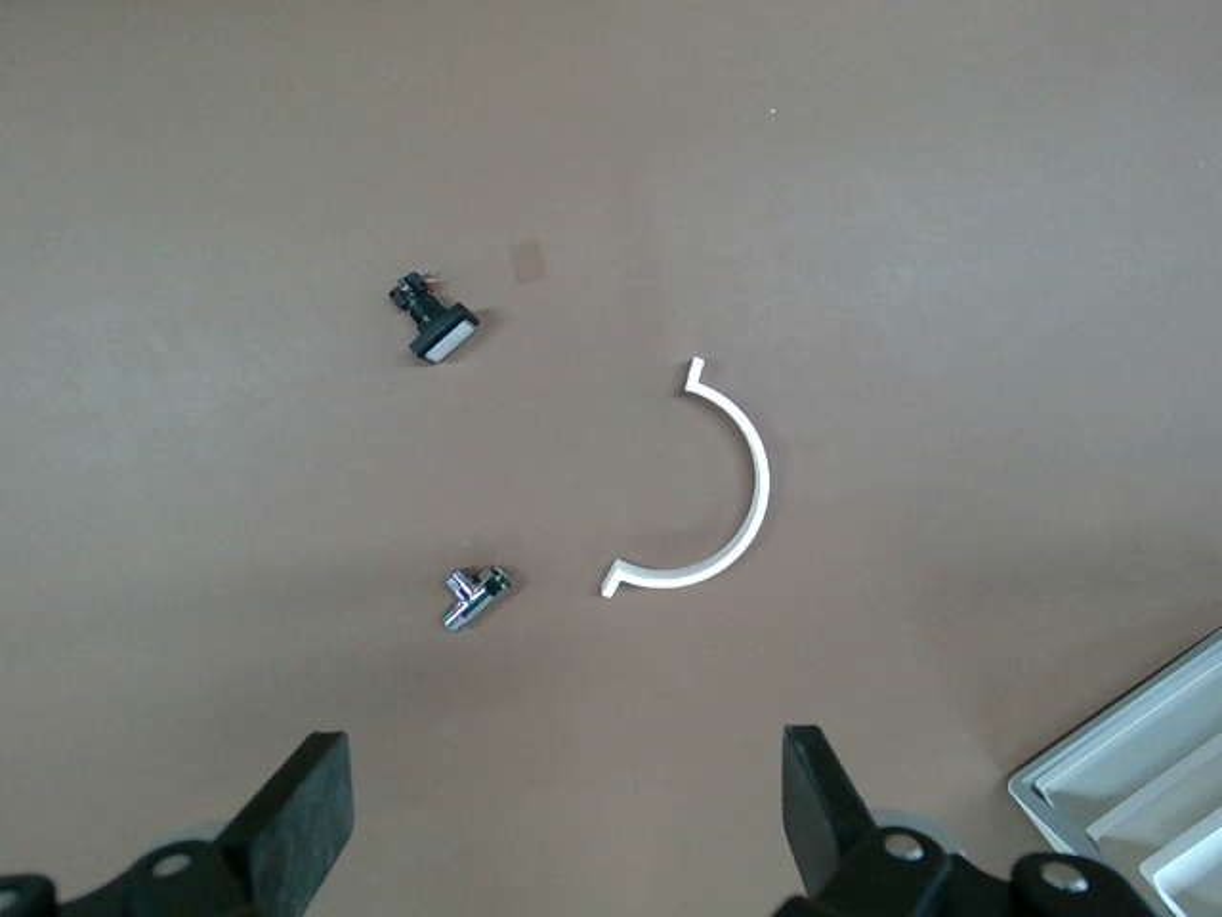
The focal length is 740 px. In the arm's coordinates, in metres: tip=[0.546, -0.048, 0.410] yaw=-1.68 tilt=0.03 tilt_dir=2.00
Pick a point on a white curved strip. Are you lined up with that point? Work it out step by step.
White curved strip: at (646, 577)
Spot straight below the gripper: (616, 493)
Offset right in the image ≈ 0.022 m
Offset up in the image ≈ -0.063 m
Image right, in the arm's axes = (cos(yaw), sin(yaw)) = (cos(-1.68), sin(-1.68)) = (-0.109, -0.994)
Image up, in the arm's axes = (-sin(yaw), cos(yaw)) = (0.994, -0.109)
Move = offset right · image right + offset up · image up = 0.022 · (-0.109, -0.994) + (-0.063) · (0.994, -0.109) = (-0.065, -0.015) m
New position = tip + move = (0.546, -0.048) + (-0.065, -0.015) = (0.481, -0.063) m
Distance to move = √((-0.065)² + (-0.015)²) = 0.067 m
Lined up (within 0.02 m)? 0.067 ≥ 0.02, so no
